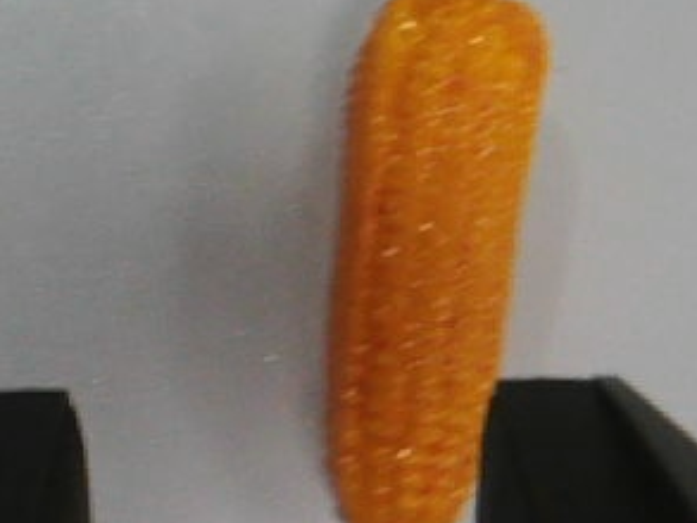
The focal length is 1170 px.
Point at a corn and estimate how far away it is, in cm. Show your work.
Location: (446, 89)
Edges: (339, 258), (510, 285)
Size in the image = sqrt((510 - 339)^2 + (285 - 258)^2) = 173 px
Real size ≈ 4.0 cm
Depth = focal length * real size / size in the image = 1170 * 4.0 / 173 = 27.1 cm
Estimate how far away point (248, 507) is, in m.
0.289
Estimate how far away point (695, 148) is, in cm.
30.9
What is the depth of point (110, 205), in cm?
30.6
